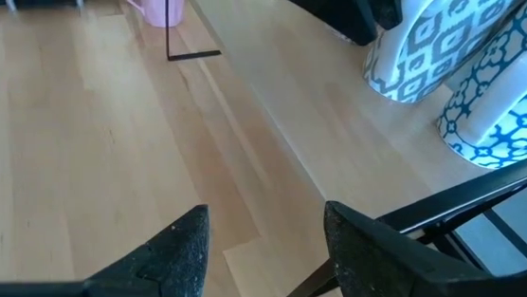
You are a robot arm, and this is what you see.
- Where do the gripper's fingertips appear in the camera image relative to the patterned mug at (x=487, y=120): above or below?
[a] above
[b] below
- b
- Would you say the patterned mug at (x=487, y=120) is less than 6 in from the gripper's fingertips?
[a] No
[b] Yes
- a
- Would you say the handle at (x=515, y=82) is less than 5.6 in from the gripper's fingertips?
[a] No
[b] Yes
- a
